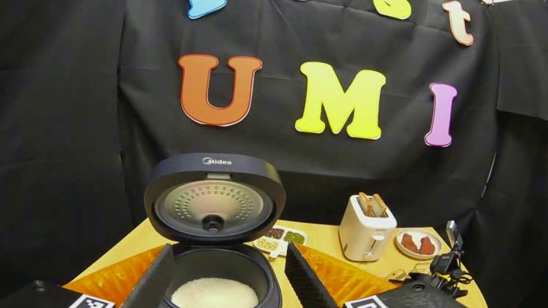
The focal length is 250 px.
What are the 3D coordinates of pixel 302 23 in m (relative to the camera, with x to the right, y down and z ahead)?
(0.126, -0.555, 0.798)

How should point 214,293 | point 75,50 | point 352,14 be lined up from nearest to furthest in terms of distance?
point 214,293
point 75,50
point 352,14

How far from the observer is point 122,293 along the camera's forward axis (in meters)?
0.073

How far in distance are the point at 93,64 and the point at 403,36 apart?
1.214 meters

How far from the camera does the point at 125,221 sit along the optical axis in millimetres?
903

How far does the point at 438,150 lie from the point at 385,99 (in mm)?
337

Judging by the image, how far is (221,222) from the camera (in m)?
0.405

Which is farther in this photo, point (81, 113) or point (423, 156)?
point (423, 156)

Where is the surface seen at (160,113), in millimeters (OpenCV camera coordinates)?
(-428, -173, 835)

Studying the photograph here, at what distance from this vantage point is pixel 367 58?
83.9cm

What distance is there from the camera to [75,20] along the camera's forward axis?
1.584 ft

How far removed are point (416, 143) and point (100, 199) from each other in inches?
50.63

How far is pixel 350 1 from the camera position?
766 millimetres

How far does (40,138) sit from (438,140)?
1451 mm

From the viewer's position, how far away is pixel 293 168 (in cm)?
90.7

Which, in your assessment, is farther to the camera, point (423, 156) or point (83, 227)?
point (423, 156)

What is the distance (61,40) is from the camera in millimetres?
462

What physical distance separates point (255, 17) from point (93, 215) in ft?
3.539

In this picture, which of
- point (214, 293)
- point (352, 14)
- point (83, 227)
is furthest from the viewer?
point (352, 14)

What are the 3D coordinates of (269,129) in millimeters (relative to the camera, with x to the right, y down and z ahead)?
(-14, -101, 886)

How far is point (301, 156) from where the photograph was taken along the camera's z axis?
0.908 m

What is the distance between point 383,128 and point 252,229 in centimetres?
72.3

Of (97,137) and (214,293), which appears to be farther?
(97,137)
